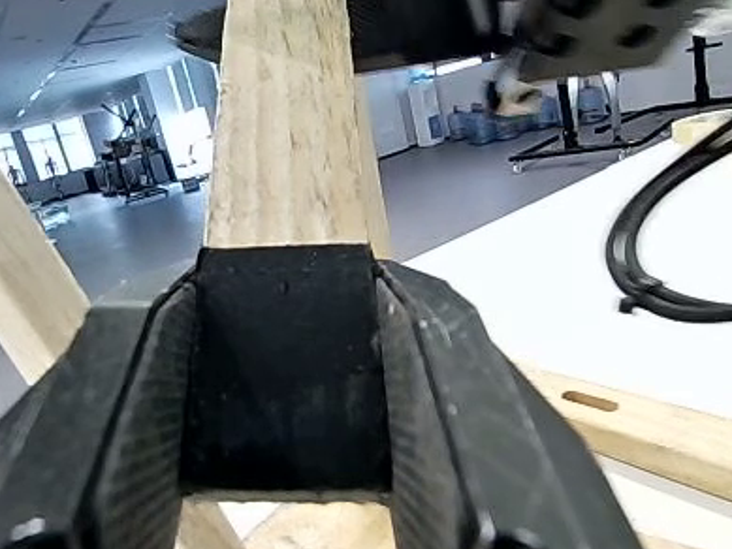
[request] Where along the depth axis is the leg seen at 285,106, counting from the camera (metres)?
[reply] 0.110
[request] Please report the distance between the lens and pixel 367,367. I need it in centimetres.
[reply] 8.5
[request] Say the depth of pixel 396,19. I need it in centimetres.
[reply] 16.8
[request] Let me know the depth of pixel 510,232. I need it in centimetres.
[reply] 70.0
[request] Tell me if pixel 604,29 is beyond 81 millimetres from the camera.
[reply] Yes
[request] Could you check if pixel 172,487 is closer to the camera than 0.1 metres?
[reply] Yes
